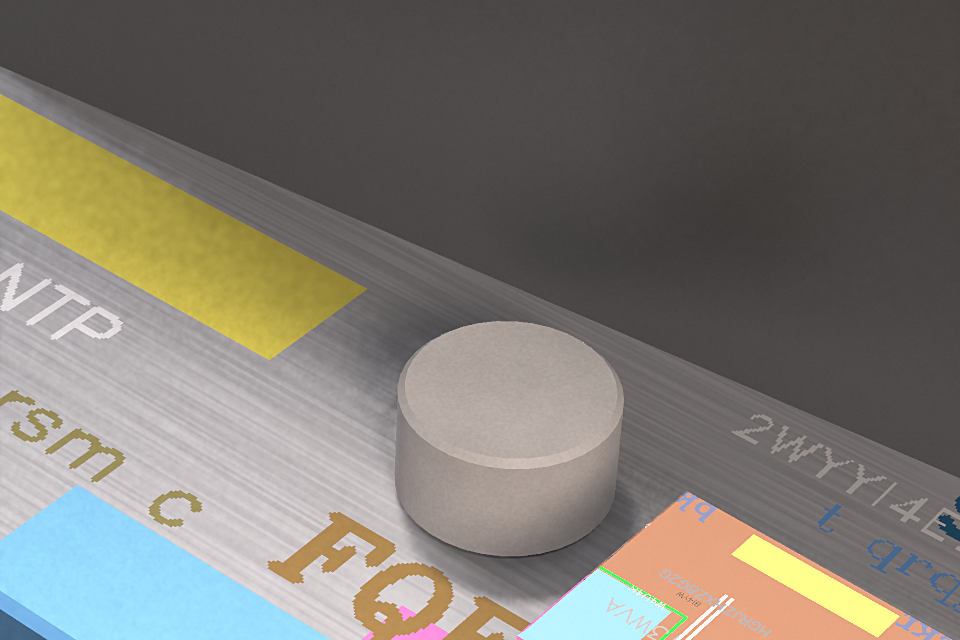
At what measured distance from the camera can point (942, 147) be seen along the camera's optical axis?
0.510 metres

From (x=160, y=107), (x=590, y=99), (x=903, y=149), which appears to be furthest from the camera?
(x=160, y=107)

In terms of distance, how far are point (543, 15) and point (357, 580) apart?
116 mm

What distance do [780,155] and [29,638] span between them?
0.166 meters

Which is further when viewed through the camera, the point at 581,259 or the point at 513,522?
the point at 581,259

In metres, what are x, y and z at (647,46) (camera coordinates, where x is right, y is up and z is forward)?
(0.032, 0.052, 0.536)

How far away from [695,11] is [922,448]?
98 millimetres

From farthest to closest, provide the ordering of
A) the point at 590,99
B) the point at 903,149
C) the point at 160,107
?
the point at 160,107 → the point at 590,99 → the point at 903,149

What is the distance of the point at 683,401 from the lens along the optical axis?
564 millimetres

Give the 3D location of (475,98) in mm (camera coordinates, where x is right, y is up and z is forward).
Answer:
(-1, 45, 568)

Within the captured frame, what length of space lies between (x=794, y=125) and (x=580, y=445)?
7.3 centimetres

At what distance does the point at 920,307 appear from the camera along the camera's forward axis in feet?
1.747

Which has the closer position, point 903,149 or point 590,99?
point 903,149

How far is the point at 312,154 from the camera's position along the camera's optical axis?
60.4 centimetres

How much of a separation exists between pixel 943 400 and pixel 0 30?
235 mm

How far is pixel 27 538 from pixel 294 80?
0.404ft

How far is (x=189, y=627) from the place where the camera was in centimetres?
50.9

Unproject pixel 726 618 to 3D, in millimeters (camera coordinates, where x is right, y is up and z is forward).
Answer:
(41, -49, 464)

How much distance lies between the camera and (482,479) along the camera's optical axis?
514 mm

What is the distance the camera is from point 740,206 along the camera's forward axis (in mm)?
544

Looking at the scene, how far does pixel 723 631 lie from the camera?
461mm

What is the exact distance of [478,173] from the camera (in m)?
0.579
